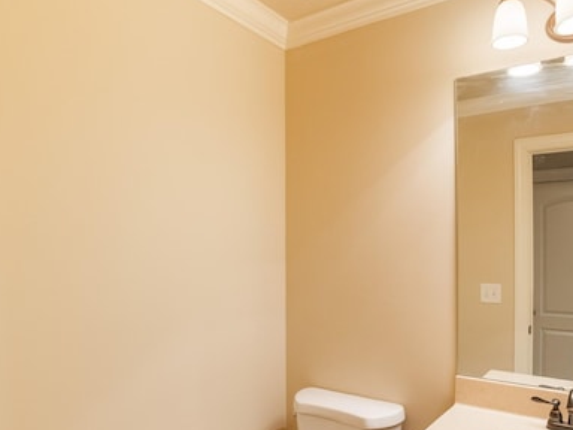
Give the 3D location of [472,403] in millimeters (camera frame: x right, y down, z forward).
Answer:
(674, 689, 1612)

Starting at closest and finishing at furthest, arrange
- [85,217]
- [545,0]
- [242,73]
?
[85,217]
[545,0]
[242,73]

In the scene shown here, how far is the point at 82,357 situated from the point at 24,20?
95cm

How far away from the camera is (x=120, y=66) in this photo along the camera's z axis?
57.5 inches

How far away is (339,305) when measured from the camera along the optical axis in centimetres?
196

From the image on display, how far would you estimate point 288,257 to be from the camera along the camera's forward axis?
7.02 ft

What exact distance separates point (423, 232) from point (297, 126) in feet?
2.54

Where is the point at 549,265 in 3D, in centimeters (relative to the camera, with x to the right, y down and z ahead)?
(92, 18, 159)

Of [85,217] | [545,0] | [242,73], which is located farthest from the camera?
[242,73]

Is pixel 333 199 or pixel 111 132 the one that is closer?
pixel 111 132

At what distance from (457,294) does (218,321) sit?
92cm

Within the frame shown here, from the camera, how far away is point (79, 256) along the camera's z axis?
1307 mm

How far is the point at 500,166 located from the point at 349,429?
1.14 metres

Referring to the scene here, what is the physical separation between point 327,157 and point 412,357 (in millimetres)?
923

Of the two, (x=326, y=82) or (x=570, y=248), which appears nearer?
(x=570, y=248)

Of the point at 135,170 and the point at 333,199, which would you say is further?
the point at 333,199

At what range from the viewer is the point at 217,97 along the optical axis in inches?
71.8

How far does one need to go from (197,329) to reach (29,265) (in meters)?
0.67

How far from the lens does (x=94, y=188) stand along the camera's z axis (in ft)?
4.46

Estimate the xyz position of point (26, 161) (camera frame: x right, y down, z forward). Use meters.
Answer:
(-0.70, -0.14, 1.20)

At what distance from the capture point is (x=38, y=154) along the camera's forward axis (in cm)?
123

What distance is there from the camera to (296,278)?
2105 mm

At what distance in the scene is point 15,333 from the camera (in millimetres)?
1145
